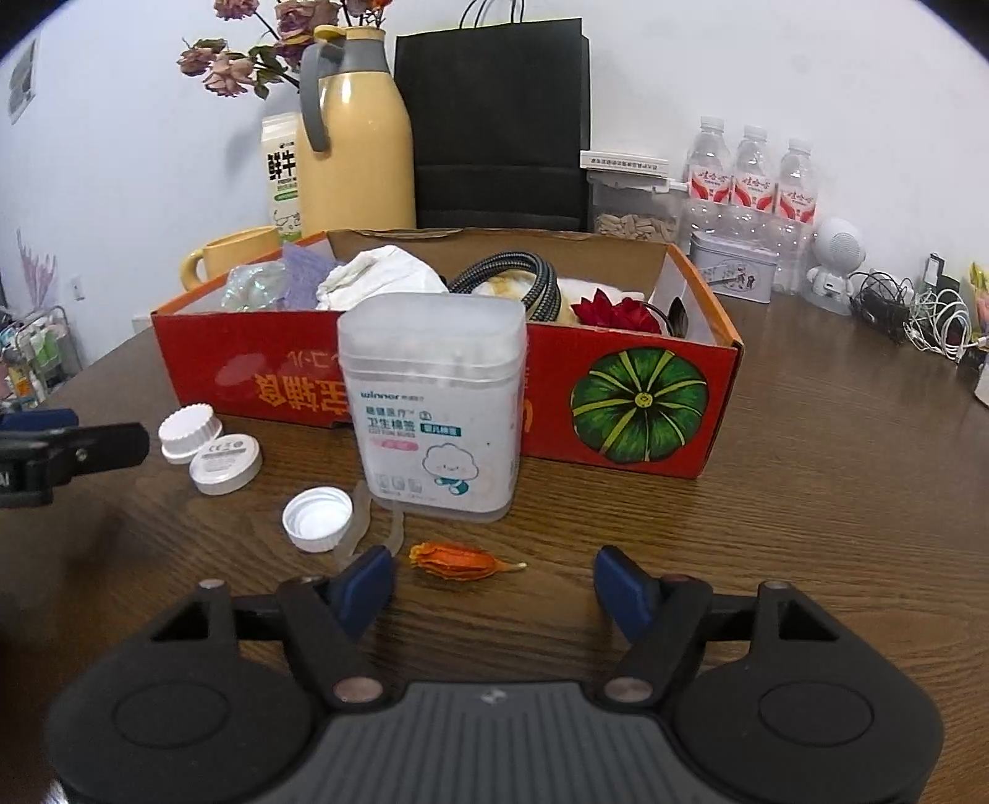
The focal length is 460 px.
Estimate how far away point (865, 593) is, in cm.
14.4
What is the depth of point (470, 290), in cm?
27.2
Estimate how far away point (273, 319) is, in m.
0.20
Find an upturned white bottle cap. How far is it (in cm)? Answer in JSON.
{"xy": [317, 518], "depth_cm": 17.6}
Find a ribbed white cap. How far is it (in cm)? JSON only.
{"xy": [188, 433], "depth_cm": 21.1}
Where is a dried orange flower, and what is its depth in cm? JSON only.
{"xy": [457, 560], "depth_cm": 15.5}
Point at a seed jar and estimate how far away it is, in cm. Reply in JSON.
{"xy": [636, 209], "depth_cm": 46.2}
